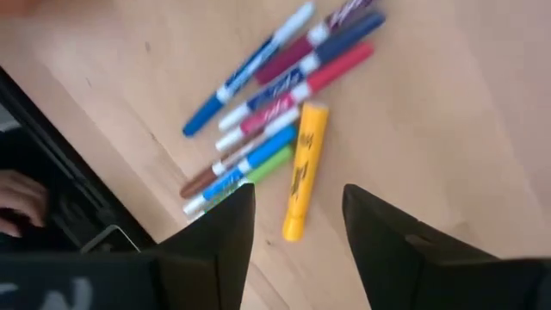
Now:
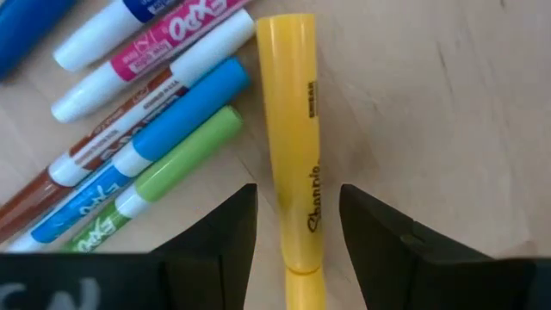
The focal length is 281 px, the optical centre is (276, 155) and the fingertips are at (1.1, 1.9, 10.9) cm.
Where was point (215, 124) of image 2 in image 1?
[281, 153]
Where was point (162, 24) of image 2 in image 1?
[261, 113]
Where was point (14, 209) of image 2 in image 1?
[196, 183]
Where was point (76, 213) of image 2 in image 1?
[221, 187]
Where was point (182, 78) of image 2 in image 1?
[269, 134]
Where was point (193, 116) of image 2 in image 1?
[272, 149]
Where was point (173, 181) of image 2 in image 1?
[262, 176]
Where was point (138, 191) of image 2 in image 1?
[247, 180]
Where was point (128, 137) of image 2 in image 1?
[245, 156]
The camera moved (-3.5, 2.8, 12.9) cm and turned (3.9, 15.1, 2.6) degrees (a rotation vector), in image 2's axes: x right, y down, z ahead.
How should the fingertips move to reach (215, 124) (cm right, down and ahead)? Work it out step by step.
In image 1: (281, 153)
Lens distortion: small
With the camera's turn undone = (281, 153) rotated by (-3.9, -15.1, -2.6) degrees = (206, 174)
Disparity in y = 174 - 124 = 50 px
Pixels from centre = 174 - 155 = 19 px
Depth = (focal length * move down - pixels from centre * move ahead) / disparity = (281 * 2.8 - 19 * 12.9) / 50 = (786.8 - 245.1) / 50 = 541.7 / 50 = 10.8 cm
Right of the camera = (x - centre x) * depth / focal length = (215 - 276) * 10.8 / 281 = -2.3 cm
Down from the camera = (y - centre y) * depth / focal length = (124 - 155) * 10.8 / 281 = -1.2 cm
From the fingertips = (right, down, depth) - fingertips = (-2.3, -1.2, 10.8) - (1.1, 1.9, 10.9) = (-3.4, -3.1, -0.1) cm
Between the fingers? no
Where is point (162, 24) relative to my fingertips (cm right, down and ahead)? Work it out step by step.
In image 1: (261, 113)
Lens distortion: small
With the camera's turn undone = (261, 113) rotated by (-3.9, -15.1, -2.6) degrees = (183, 133)
Disparity in y = 133 - 24 = 109 px
Pixels from centre = 133 - 155 = -22 px
Depth = (focal length * move down - pixels from centre * move ahead) / disparity = (281 * 2.8 - (-22) * 12.9) / 109 = (786.8 - (-283.8)) / 109 = 1070.6 / 109 = 9.8 cm
Right of the camera = (x - centre x) * depth / focal length = (162 - 276) * 9.8 / 281 = -4.0 cm
Down from the camera = (y - centre y) * depth / focal length = (24 - 155) * 9.8 / 281 = -4.6 cm
From the fingertips = (right, down, depth) - fingertips = (-4.0, -4.6, 9.8) - (1.1, 1.9, 10.9) = (-5.1, -6.5, -1.1) cm
Between the fingers? no
